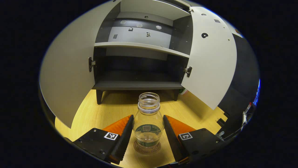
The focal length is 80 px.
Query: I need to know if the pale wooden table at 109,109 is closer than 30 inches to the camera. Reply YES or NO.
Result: YES
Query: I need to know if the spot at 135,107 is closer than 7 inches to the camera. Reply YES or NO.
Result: NO
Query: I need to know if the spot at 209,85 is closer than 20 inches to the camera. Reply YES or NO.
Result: YES
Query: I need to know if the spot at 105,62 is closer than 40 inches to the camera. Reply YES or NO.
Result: YES
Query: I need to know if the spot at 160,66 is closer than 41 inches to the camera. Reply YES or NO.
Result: YES
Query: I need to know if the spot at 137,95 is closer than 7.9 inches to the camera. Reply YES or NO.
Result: NO
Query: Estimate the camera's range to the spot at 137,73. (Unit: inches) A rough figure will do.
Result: About 17 inches
